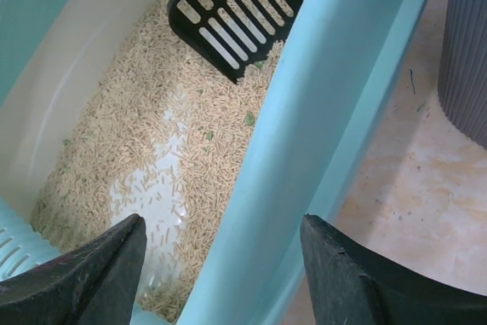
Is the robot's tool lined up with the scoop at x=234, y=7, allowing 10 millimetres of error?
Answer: no
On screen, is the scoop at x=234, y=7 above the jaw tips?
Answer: yes
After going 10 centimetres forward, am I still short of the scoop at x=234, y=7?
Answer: yes
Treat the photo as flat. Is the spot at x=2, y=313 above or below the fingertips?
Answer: below
